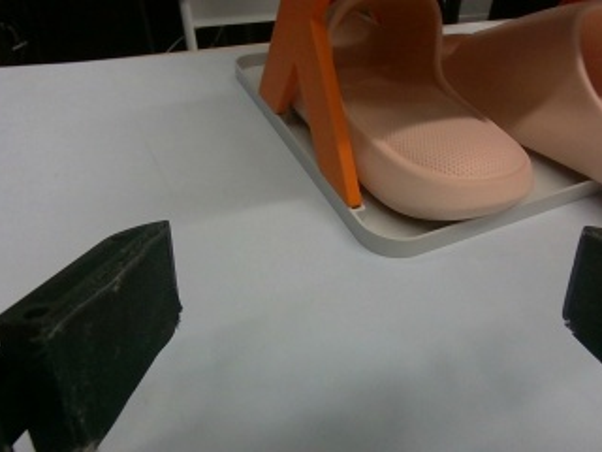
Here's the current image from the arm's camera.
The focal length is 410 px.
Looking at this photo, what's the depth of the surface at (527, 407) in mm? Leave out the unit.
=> 136
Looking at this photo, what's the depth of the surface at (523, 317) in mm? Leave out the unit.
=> 164
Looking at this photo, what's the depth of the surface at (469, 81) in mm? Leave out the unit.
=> 272
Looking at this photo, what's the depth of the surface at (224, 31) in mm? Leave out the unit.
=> 1945
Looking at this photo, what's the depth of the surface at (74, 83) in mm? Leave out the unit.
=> 339
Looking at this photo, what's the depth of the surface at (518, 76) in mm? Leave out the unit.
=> 244
